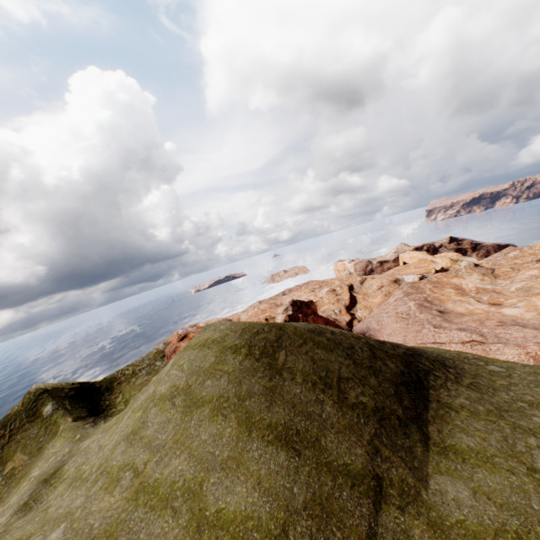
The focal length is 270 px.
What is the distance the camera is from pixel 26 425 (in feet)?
73.4

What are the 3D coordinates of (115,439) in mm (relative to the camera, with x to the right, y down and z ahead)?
(-7670, 8380, 13375)

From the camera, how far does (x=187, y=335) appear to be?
3491 cm

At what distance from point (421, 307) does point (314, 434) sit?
1259 inches

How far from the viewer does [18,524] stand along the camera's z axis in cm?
1148

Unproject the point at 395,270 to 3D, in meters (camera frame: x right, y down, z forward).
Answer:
(32.63, 0.11, 70.31)

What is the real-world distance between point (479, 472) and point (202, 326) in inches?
1235

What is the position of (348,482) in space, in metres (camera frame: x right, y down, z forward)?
(2.52, 6.77, 8.62)

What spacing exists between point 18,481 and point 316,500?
2341 centimetres

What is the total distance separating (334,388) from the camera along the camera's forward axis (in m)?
12.2

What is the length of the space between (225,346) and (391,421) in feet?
27.4

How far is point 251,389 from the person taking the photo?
11.8 meters

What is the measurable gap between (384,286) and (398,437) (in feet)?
147

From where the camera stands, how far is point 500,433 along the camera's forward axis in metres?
11.0

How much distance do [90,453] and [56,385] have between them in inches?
630

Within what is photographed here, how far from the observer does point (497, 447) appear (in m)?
10.2

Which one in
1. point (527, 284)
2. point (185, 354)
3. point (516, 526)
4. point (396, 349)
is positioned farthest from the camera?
point (527, 284)

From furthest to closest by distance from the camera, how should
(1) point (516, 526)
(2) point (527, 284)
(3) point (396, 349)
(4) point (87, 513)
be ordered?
(2) point (527, 284) > (3) point (396, 349) > (4) point (87, 513) > (1) point (516, 526)

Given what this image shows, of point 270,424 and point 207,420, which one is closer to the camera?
point 270,424

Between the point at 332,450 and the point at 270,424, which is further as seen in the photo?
the point at 270,424

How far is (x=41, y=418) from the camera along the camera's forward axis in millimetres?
22812

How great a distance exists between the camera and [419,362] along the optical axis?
1675 cm

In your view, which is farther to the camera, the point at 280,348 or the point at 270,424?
the point at 280,348
